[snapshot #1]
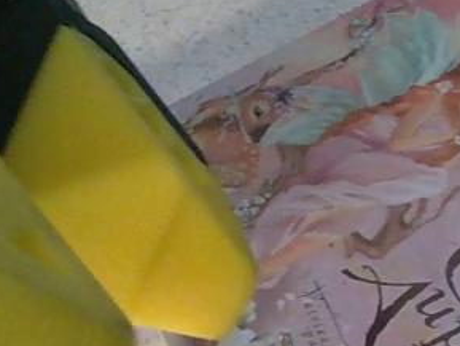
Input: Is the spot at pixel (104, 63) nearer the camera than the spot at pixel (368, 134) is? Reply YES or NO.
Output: YES.
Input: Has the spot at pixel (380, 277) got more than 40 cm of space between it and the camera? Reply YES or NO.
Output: NO.
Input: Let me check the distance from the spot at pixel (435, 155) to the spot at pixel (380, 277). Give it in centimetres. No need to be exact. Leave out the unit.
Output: 5
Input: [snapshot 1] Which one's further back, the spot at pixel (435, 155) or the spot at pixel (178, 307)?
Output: spot at pixel (435, 155)
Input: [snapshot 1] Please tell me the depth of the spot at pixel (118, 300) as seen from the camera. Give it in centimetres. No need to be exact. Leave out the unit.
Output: 12
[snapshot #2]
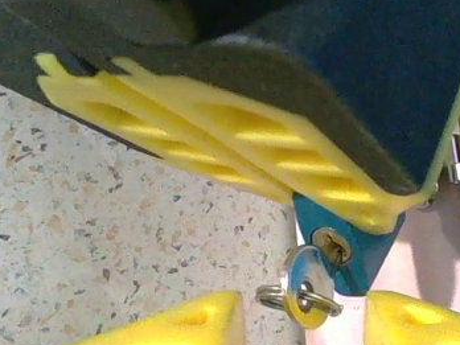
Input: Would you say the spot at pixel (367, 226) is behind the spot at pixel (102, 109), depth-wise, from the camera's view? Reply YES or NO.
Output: YES.
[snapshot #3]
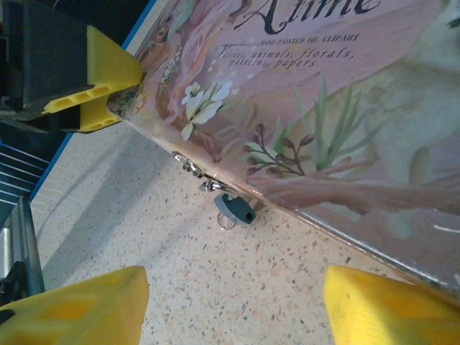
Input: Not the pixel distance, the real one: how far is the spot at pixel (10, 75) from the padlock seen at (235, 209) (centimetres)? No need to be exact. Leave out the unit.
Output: 15
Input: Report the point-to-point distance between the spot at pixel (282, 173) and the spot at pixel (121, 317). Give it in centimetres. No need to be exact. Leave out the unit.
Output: 6
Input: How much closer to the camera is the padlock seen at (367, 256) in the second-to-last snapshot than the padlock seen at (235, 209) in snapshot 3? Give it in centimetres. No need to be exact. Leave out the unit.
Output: 8
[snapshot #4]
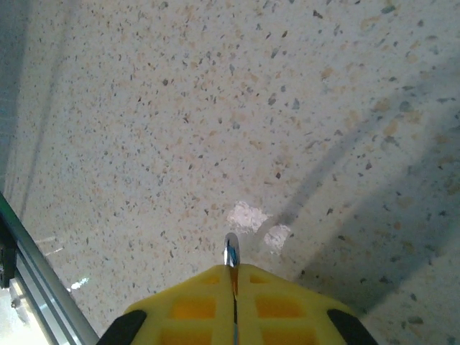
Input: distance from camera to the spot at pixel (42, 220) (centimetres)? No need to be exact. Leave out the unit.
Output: 27
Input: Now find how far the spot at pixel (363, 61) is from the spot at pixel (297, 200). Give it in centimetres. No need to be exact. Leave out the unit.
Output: 5
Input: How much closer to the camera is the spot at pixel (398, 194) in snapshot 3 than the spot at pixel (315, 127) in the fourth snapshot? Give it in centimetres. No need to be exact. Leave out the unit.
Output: 3
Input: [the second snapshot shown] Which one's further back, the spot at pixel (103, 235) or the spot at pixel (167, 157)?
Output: spot at pixel (103, 235)
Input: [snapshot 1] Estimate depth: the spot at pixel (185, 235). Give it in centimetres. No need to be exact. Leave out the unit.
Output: 11
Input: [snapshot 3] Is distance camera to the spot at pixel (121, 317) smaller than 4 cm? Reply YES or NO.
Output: NO.
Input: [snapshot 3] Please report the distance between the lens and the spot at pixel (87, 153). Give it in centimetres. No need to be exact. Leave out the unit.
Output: 45
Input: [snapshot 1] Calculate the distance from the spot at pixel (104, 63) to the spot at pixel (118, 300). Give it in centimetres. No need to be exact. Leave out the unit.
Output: 5
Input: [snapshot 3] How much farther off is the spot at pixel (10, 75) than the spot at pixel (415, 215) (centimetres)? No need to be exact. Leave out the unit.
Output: 10
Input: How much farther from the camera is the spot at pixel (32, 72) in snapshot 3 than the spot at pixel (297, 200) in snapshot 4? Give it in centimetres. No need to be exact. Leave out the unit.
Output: 5
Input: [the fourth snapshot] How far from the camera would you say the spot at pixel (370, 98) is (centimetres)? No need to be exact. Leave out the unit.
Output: 8
